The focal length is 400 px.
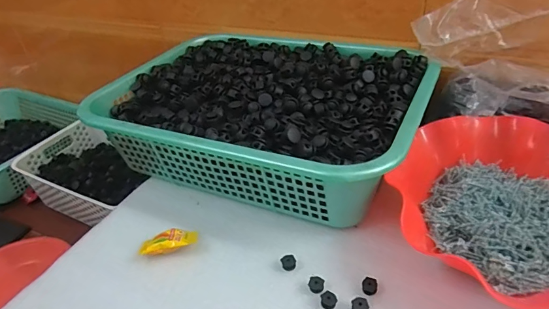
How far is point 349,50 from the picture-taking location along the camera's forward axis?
56.4 cm

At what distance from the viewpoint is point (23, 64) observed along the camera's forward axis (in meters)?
1.191

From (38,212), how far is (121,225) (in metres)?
0.503

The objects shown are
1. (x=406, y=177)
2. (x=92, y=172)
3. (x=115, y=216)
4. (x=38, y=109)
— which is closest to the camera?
(x=406, y=177)

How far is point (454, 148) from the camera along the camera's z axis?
0.439 metres

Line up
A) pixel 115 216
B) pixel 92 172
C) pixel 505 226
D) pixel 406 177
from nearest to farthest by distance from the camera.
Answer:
pixel 505 226, pixel 406 177, pixel 115 216, pixel 92 172

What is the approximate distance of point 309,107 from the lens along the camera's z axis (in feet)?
1.520

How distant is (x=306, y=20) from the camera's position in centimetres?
59.9

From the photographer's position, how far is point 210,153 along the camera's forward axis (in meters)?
0.406

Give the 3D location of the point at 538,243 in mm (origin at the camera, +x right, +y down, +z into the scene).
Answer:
(227, 77, 342)

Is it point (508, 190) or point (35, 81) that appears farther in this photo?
point (35, 81)

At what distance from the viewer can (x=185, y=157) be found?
43.7cm

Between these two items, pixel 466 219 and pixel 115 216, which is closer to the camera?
pixel 466 219

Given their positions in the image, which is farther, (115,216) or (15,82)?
(15,82)

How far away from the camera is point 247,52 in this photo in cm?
59.1

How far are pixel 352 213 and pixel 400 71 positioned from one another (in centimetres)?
19.6

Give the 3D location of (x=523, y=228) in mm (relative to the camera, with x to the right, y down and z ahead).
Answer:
(220, 66, 352)

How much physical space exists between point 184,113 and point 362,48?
0.265 metres

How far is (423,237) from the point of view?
1.161 ft

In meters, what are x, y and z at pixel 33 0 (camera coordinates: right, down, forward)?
(-0.627, -0.399, 1.037)

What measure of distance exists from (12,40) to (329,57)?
1025 mm

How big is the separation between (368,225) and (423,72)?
199 millimetres

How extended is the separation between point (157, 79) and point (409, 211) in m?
0.374
